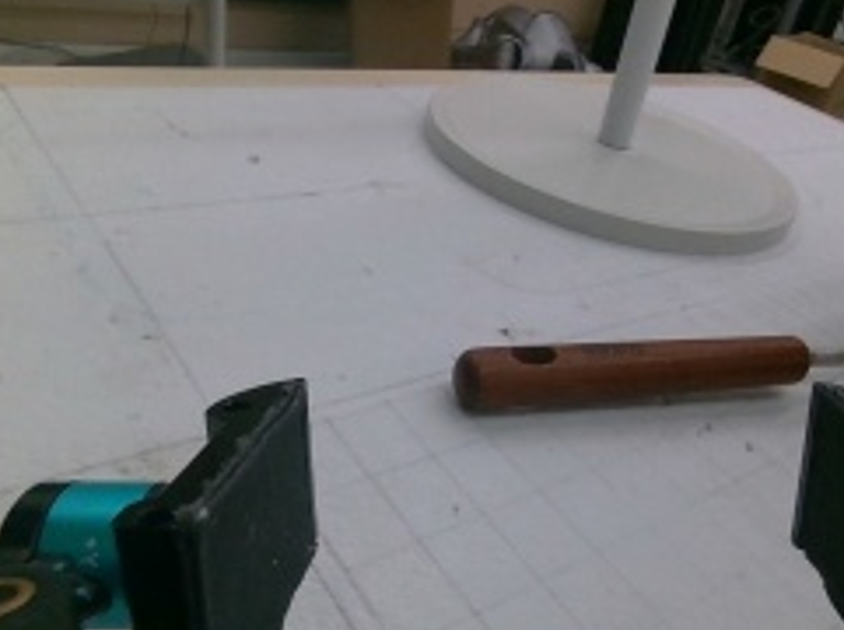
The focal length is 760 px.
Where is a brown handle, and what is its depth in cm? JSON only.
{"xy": [572, 372], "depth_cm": 23.1}
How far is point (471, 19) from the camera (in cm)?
273.7
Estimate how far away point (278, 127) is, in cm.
37.3
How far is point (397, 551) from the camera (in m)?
0.18
